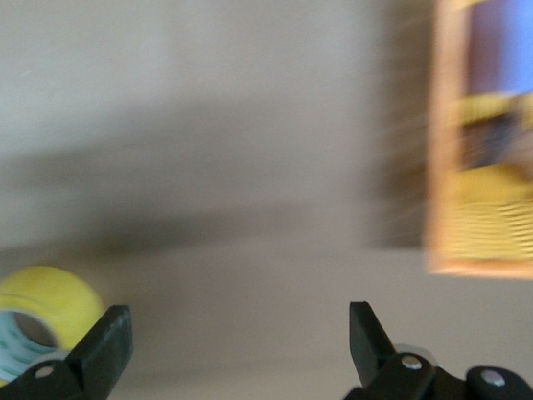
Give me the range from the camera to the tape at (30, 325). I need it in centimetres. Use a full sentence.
In this image, the depth of the tape at (30, 325) is roughly 33.3 cm.
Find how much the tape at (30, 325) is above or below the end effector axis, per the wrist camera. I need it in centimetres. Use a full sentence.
In end-effector coordinates, the vertical delta from the gripper's pointing axis to the tape at (30, 325) is 9.8 cm down.
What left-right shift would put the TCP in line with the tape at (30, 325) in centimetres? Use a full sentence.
Relative to the jaws, the side-to-side position of the tape at (30, 325) is 20.2 cm to the left.
